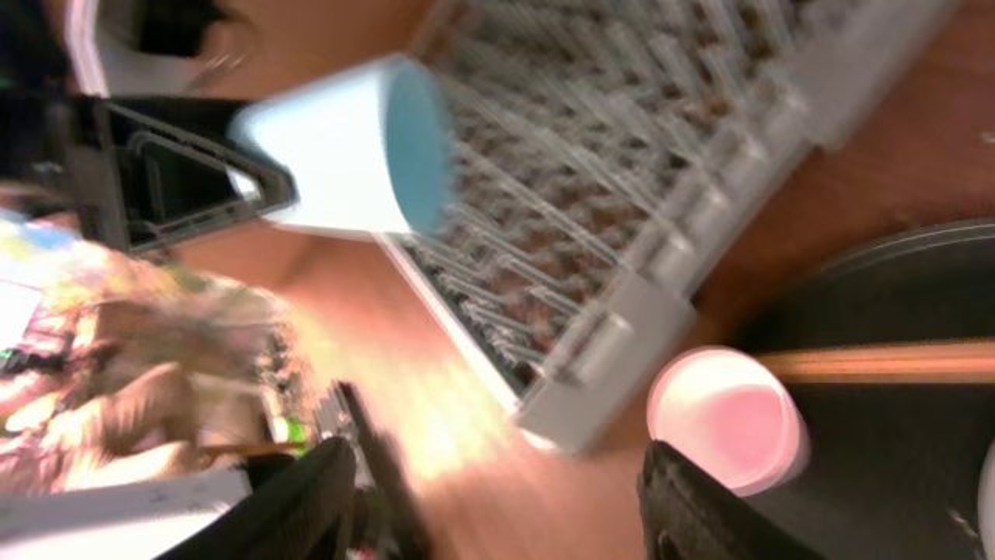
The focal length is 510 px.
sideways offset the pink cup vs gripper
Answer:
Right 5.3 inches
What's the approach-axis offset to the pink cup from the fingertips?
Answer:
Approximately 6.7 inches
